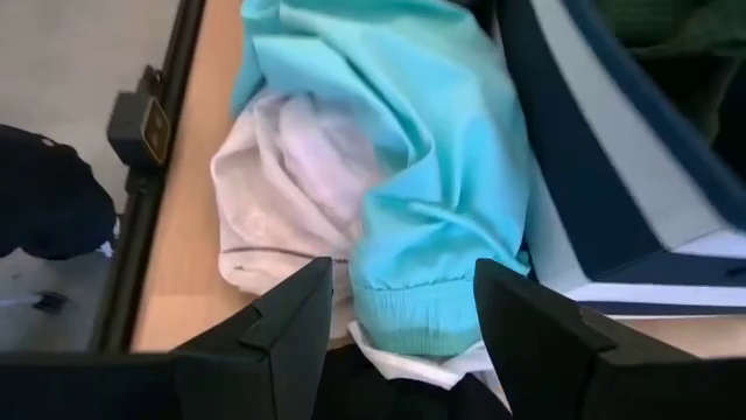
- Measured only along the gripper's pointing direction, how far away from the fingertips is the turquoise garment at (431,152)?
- Roughly 89 millimeters.
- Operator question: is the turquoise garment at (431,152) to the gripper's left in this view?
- No.
